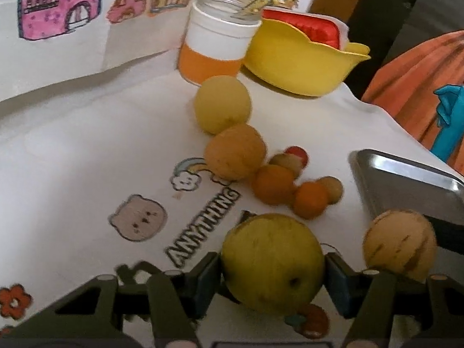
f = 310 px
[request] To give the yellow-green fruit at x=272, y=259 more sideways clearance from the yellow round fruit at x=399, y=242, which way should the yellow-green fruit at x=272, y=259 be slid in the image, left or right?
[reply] left
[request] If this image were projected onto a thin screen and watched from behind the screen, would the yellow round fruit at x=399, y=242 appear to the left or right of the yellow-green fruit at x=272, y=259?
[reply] left
